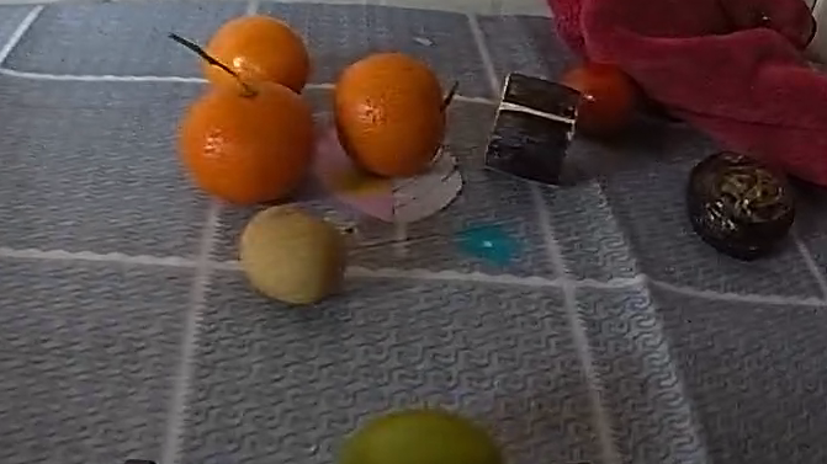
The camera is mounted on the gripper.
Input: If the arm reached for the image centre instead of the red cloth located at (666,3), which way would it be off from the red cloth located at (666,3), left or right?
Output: Left
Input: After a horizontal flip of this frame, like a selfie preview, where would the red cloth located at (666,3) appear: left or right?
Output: Left
